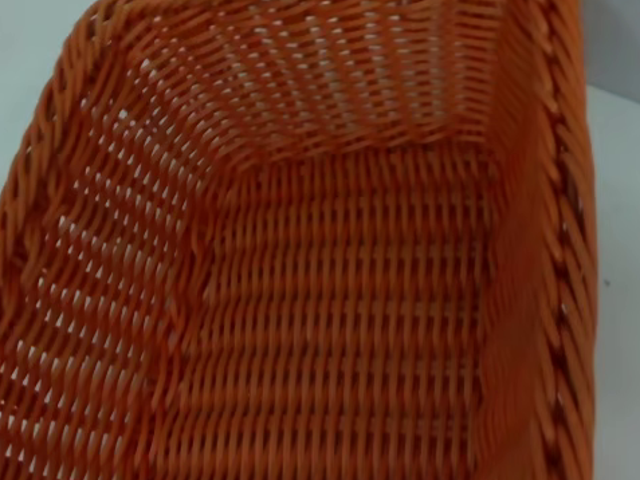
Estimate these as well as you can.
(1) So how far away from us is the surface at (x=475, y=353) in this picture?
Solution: 325 mm
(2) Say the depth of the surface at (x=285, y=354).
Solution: 354 mm
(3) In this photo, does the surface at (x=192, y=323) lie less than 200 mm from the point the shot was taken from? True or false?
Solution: false
